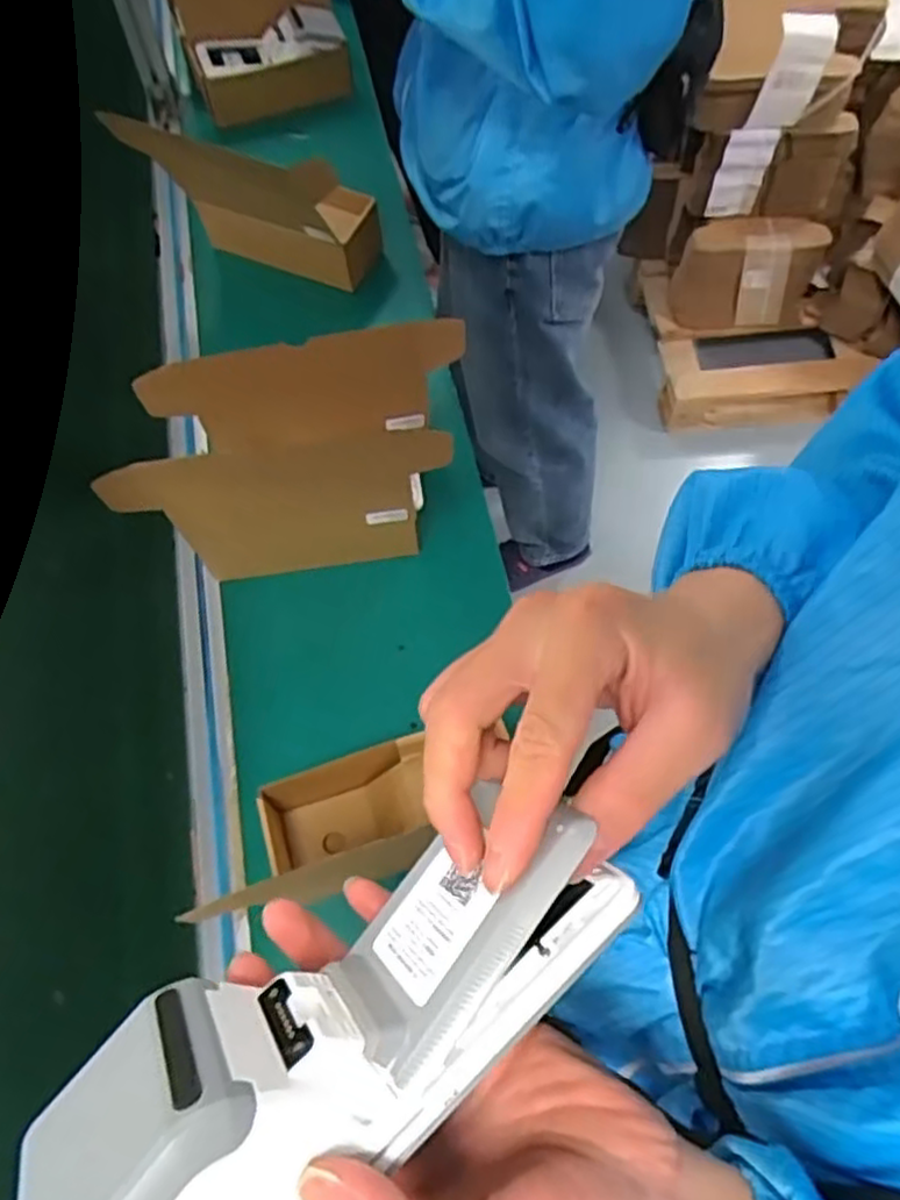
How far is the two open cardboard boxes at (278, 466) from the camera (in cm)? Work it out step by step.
Edge pixels: (91, 485), (449, 434)
Physical span ≈ 33.8 cm
Span in pixels = √((449 − 91)² + (485 − 434)²) = 362 px
Focal length ≈ 780 px
Distance from the camera = focal length × physical span / span in pixels = 780 × 33.8 / 362 = 72.8 cm
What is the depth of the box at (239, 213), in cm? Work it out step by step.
Edge pixels: (97, 119), (377, 213)
Physical span ≈ 36.2 cm
Span in pixels = √((377 − 97)² + (213 − 119)²) = 295 px
Distance from the camera = focal length × physical span / span in pixels = 780 × 36.2 / 295 = 95.7 cm
